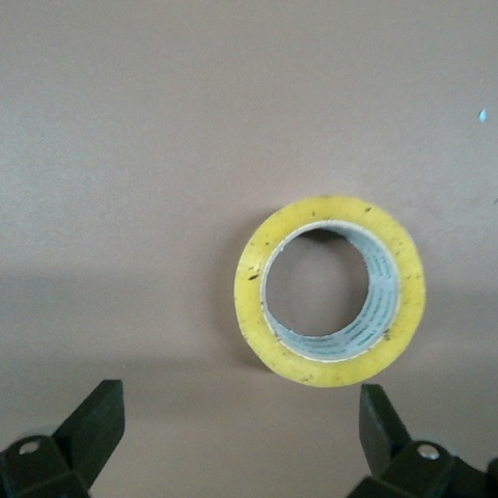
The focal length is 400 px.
1. The tape width? Roughly is fine. Answer in a sentence.
The physical width of the tape comes out to 108 mm.
2. If I'm looking through this camera, how far away is the tape? Roughly is fine. Answer in a sentence.
Along the camera's viewing axis, the tape is 229 mm out.
